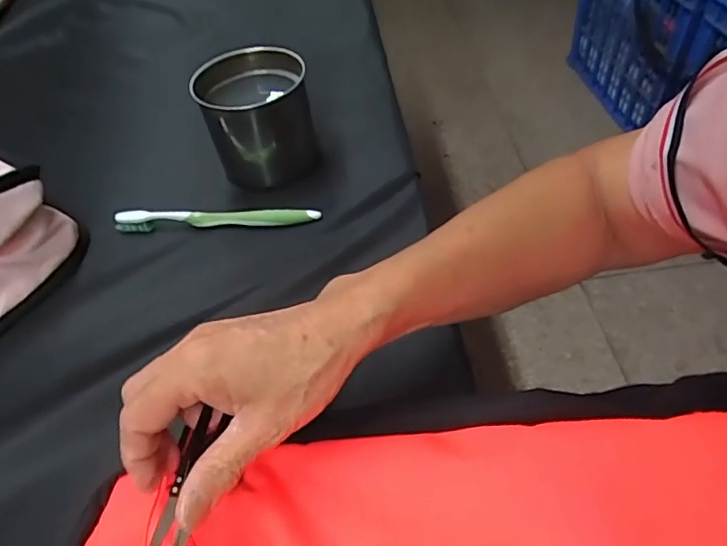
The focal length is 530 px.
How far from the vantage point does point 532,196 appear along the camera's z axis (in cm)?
34.7

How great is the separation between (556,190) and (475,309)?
0.10m

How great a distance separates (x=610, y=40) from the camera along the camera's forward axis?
1.79 meters

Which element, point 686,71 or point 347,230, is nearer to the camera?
point 347,230

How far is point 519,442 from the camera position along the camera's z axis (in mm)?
290

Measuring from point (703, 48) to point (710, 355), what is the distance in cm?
76.8

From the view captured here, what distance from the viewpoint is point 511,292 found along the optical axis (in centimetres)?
35.0

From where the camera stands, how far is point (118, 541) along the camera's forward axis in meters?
0.28

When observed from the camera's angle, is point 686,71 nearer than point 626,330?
No

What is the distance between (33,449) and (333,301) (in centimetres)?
24.3

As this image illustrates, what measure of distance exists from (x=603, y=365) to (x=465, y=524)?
1.10m

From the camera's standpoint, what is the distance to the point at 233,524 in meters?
0.28

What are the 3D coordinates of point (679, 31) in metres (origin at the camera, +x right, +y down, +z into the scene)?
(0.861, -0.657, 1.434)

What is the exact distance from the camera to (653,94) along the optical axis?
157.6 cm

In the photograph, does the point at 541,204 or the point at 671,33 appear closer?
the point at 541,204

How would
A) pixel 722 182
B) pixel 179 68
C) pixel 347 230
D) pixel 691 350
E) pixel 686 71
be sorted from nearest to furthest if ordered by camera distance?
1. pixel 722 182
2. pixel 347 230
3. pixel 179 68
4. pixel 691 350
5. pixel 686 71

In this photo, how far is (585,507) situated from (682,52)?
61.22 inches

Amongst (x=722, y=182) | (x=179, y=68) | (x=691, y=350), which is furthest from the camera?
(x=691, y=350)

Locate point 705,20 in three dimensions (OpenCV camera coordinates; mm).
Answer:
(850, -627, 1309)

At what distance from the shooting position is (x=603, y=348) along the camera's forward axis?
123.5 cm

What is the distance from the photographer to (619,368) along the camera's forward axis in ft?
4.04

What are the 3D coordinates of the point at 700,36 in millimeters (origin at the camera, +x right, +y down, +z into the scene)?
(851, -598, 1328)

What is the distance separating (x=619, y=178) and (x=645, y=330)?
1032 mm
